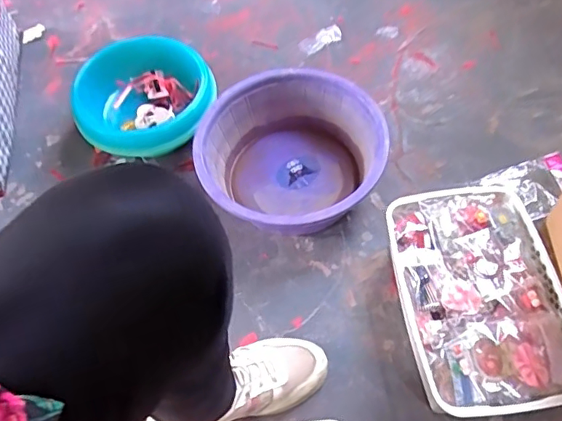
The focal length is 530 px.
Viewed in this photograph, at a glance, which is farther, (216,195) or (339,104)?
(339,104)

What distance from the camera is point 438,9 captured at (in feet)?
3.549

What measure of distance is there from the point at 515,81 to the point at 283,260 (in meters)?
0.558

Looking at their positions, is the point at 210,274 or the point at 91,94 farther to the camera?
the point at 91,94

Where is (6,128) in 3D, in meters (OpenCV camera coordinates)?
(-0.483, -0.145, 0.935)

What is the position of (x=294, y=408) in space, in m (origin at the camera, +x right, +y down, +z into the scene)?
(0.019, 0.266, 0.707)

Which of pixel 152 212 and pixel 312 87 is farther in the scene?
pixel 312 87

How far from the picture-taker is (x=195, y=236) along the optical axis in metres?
0.352

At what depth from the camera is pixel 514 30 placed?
105.0cm

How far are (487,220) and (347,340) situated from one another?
257 millimetres

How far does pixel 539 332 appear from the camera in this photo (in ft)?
2.120

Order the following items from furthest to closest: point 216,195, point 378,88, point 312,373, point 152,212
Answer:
point 378,88 > point 216,195 > point 312,373 > point 152,212

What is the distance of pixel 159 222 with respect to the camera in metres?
0.340

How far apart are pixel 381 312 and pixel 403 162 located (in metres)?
0.270

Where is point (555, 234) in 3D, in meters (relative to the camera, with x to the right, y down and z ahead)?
(0.351, 0.031, 0.667)

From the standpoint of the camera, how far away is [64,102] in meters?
1.032

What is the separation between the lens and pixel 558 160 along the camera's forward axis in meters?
0.852

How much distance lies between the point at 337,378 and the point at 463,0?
83.1cm

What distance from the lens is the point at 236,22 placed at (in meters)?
1.118

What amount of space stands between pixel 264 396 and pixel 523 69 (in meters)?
0.771

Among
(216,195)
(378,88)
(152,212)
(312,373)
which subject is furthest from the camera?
(378,88)

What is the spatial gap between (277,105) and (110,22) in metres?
0.473

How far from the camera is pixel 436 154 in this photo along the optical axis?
2.976ft
